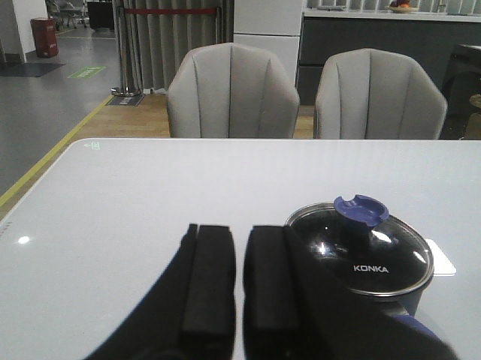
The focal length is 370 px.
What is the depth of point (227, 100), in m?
1.420
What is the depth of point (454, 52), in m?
2.295
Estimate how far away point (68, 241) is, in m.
0.563
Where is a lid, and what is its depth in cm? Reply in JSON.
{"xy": [371, 250], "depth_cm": 40.5}
